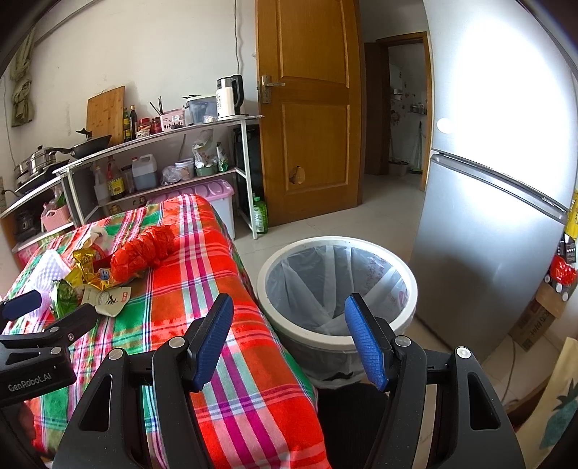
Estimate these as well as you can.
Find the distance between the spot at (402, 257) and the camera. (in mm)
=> 1127 millimeters
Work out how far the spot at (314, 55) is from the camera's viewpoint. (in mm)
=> 975 millimeters
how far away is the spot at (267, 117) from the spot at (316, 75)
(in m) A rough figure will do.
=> 0.42 meters
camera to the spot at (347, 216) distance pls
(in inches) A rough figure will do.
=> 62 inches
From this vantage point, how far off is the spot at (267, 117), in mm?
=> 1097 millimeters
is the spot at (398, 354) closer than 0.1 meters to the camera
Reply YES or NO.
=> YES
